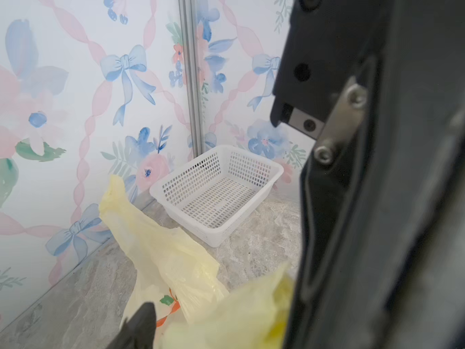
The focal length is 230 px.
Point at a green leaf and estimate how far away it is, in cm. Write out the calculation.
Location: (3, 170)
Edge pixels: (2, 158), (3, 203)
Size in pixels = √((3 − 2)² + (203 − 158)²) = 45 px
Real size ≈ 7.9 cm
Depth = focal length × real size / size in pixels = 230 × 7.9 / 45 = 40.4 cm
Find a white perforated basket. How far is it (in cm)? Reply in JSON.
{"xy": [210, 194], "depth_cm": 77.3}
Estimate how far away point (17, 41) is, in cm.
39.5
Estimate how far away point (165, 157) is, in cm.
79.5
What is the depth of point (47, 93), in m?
0.454
